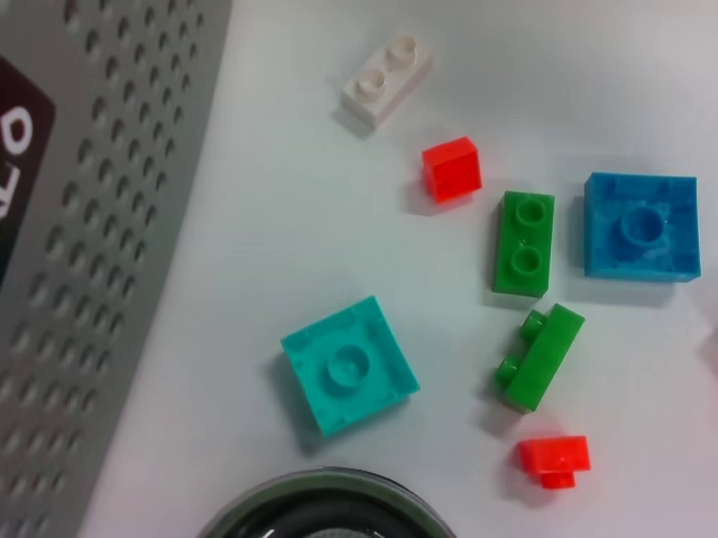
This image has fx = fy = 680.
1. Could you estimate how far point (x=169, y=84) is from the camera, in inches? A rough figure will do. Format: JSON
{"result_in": 7}
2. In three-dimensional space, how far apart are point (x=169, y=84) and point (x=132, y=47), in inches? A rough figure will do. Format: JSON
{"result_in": 1}
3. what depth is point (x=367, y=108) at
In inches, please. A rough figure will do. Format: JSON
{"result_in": 9}
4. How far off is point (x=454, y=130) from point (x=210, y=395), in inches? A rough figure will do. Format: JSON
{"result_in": 5}
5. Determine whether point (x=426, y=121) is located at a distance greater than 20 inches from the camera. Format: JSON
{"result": false}
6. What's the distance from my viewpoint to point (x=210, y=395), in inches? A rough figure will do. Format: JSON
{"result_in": 8}
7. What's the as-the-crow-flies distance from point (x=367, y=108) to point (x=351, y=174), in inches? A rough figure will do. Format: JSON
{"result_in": 1}
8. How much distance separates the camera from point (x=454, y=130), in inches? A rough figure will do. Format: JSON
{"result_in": 9}
